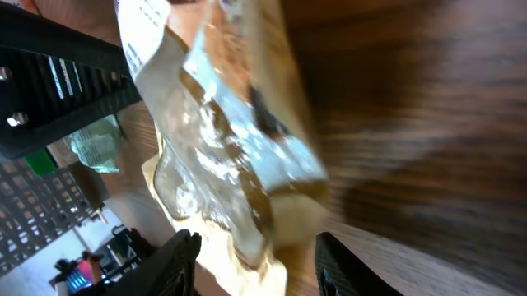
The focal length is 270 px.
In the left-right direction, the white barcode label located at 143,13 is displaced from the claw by 4.1 centimeters to the left.
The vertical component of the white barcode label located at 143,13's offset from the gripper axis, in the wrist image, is 7.5 centimeters up.
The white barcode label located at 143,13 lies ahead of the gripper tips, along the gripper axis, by 3.0 centimeters.
